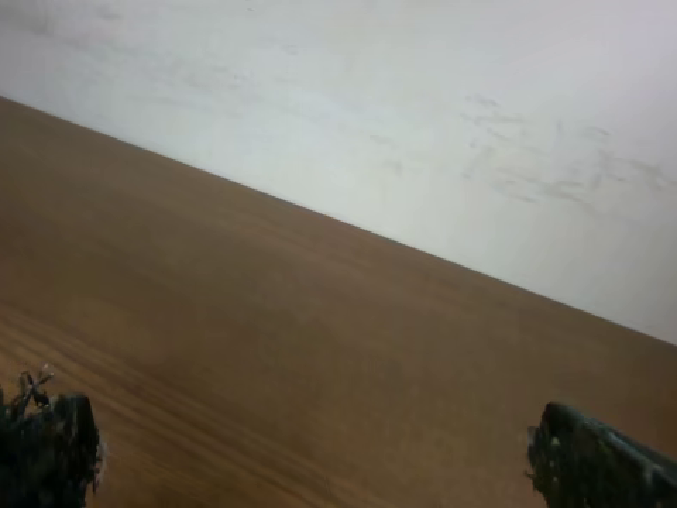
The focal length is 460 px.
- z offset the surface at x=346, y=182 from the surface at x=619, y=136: 110 mm
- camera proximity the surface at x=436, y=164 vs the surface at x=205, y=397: The surface at x=205, y=397
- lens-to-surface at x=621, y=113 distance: 515 mm
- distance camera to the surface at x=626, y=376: 499 mm
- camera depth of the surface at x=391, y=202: 627 mm
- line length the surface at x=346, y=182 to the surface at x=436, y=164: 123 mm
